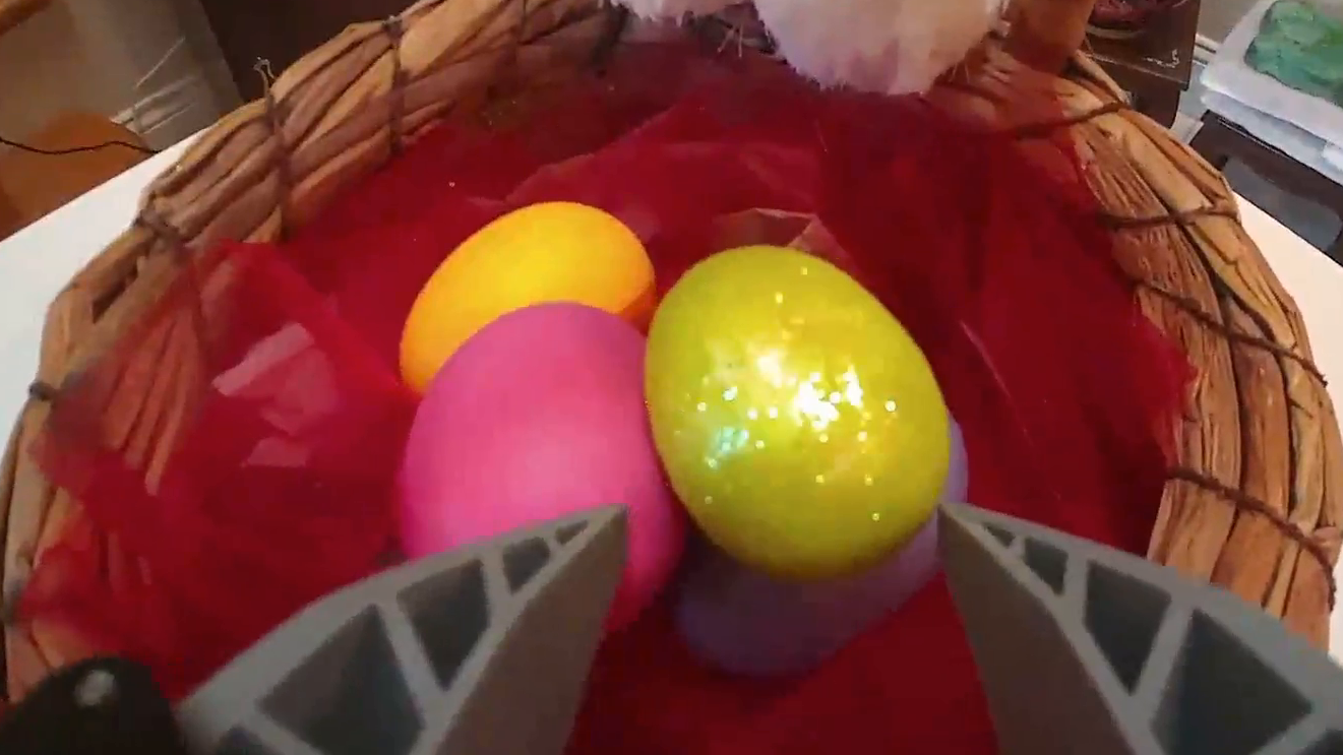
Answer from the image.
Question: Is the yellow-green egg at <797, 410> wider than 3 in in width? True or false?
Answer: false

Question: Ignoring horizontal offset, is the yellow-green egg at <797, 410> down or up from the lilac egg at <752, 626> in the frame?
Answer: up

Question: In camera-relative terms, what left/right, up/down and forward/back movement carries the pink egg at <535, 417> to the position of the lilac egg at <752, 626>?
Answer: right by 1.1 in, down by 1.2 in, forward by 0.4 in

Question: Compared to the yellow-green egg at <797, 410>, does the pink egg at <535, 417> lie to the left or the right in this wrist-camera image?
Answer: left

